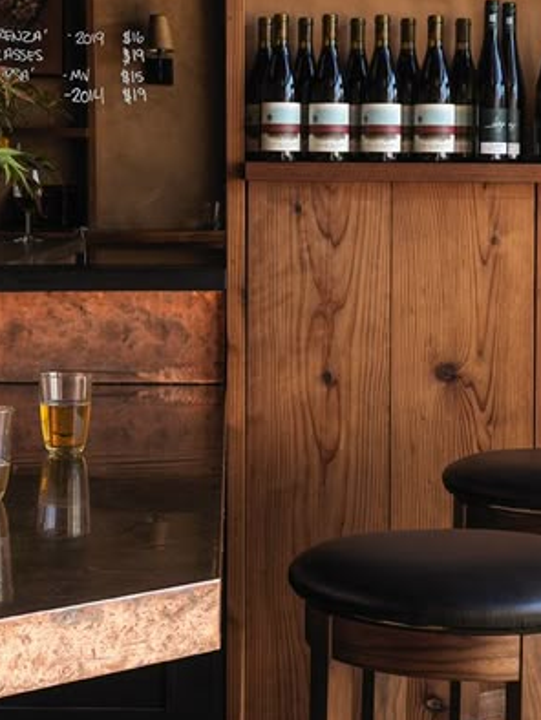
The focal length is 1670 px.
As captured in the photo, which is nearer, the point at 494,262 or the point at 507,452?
the point at 507,452

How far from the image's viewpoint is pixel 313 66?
3.51m

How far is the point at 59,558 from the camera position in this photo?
173 centimetres

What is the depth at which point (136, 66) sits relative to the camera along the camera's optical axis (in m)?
3.49

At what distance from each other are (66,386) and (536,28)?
1656 millimetres

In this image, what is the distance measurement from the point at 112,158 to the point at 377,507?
91cm

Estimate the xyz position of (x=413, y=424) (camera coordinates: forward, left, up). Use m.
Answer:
(3.50, -0.30, -0.13)

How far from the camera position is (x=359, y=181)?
11.2ft

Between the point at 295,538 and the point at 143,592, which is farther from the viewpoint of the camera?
the point at 295,538

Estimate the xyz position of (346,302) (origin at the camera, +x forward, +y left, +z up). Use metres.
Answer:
(3.48, -0.16, 0.12)

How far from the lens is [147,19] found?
348 cm

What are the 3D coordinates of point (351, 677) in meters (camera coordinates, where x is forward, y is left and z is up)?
(2.12, -0.10, -0.39)

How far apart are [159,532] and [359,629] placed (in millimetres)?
313

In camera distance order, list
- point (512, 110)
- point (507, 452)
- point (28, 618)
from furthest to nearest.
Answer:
point (512, 110)
point (507, 452)
point (28, 618)

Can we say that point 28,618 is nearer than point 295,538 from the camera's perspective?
Yes

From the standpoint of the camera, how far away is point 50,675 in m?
1.54

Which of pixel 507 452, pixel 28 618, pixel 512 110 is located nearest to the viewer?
pixel 28 618

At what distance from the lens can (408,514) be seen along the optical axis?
11.6 feet

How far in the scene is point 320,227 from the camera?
3.45 m

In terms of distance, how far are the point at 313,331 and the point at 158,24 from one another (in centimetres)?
73

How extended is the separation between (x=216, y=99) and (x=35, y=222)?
1.54 feet

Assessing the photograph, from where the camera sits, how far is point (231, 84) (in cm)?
341

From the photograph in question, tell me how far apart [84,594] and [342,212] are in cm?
196
